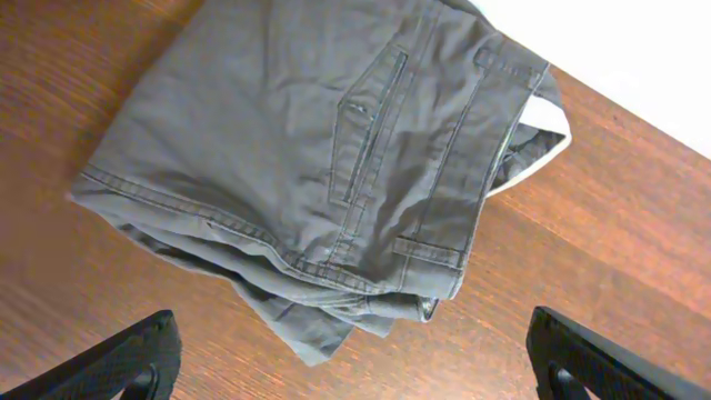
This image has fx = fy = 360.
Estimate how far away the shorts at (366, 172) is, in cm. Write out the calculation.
True span ≈ 25.4 cm
Edges: (181, 33), (470, 251)
Apparent span = √((470 − 181)² + (251 − 33)²) = 362 px
Depth = focal length × true span / apparent span = 360 × 25.4 / 362 = 25.3 cm
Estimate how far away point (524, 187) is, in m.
0.33
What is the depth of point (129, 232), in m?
0.26
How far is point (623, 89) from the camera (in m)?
0.33
